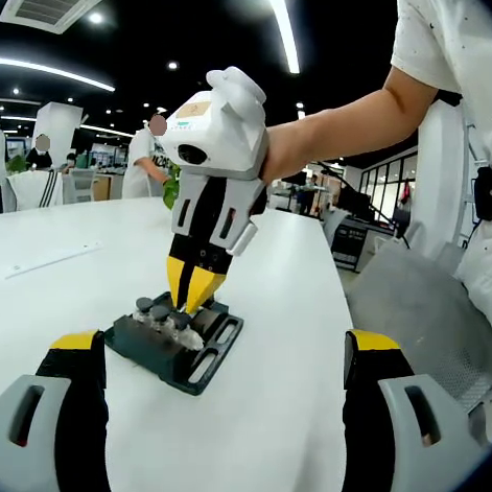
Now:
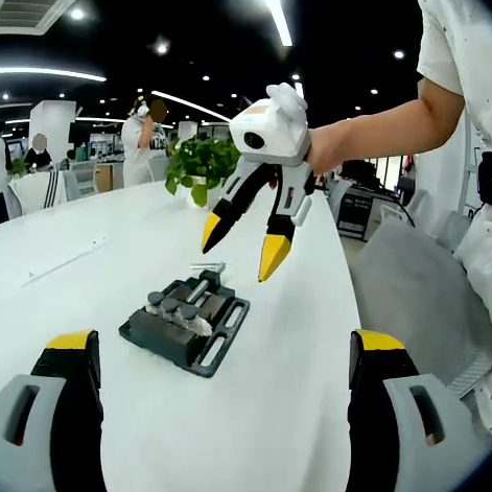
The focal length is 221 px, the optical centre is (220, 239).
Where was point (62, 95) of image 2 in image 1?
[70, 99]
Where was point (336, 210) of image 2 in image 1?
[331, 239]
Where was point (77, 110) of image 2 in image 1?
[83, 117]
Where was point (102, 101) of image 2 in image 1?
[109, 112]
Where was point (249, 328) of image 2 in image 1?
[241, 346]
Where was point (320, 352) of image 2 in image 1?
[317, 374]
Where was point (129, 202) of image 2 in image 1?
[125, 212]
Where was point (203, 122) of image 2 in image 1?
hidden
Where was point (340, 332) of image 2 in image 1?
[333, 351]
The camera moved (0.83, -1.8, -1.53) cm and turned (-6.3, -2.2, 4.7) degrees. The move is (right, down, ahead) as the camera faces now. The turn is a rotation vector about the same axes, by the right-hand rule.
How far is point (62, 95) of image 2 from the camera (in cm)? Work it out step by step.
Match in image 1: (70, 99)
Lens distortion: too large to triangulate
Depth ≈ 373.0 cm
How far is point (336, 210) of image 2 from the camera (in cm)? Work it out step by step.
Match in image 1: (331, 239)
Lens distortion: too large to triangulate
Depth ≈ 269.5 cm
